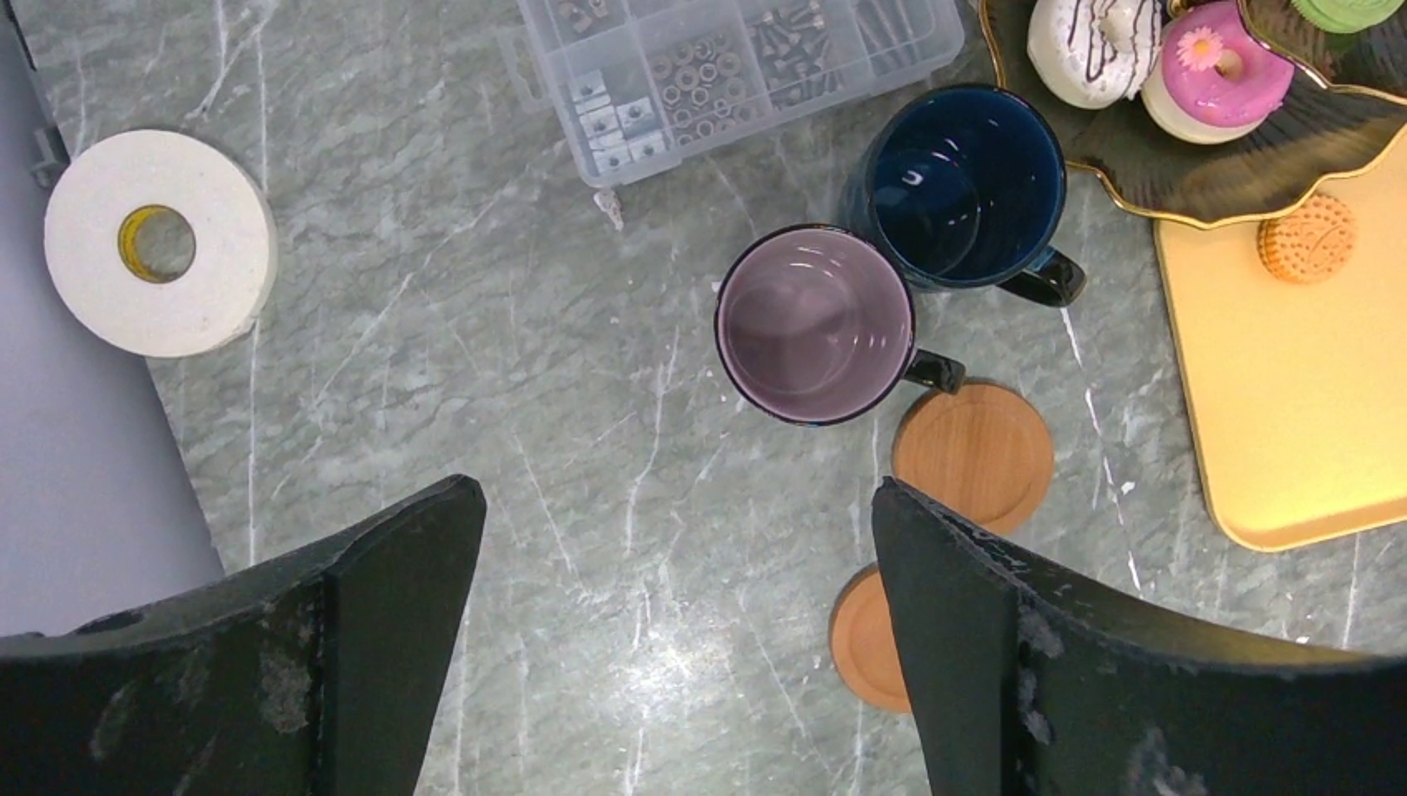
Is it false that the pink donut sits right of the photo's centre?
(a) yes
(b) no
(b)
After turning the image 90 degrees clockwise, is the white tape roll below or above the navy mug seen at (954, 186)?
(a) below
(b) above
(b)
From the camera's perspective, is 'to the right of the white tape roll' a wrong description of where the mauve mug seen at (813, 319) is?
(a) no
(b) yes
(a)
If you're looking at the mauve mug seen at (813, 319) in the image and want to look at the pink donut next, which way do you shift your gaze, left or right?
(a) left
(b) right
(b)
Using screen coordinates where y increases downward, is the dy needed to move a cursor from the white tape roll to the mauve mug seen at (813, 319) positive or negative?
(a) negative
(b) positive
(b)
